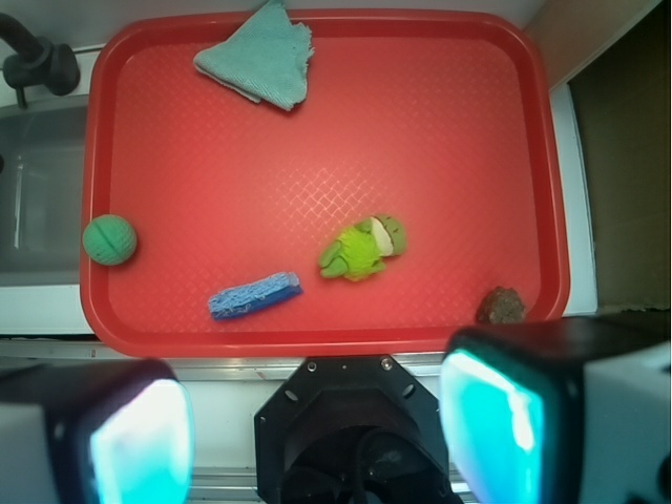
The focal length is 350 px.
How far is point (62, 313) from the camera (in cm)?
30.4
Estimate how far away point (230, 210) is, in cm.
30.8
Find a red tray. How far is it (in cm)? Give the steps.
Location: (316, 126)
Opposite edges: (83, 187), (559, 179)
Size in pixels = √((559 - 83)² + (187 - 179)²) = 476 px
Physical size ≈ 42.2 cm
Depth = focal length · physical size / size in pixels = 350 · 42.2 / 476 = 31.0 cm
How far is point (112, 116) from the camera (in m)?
0.314
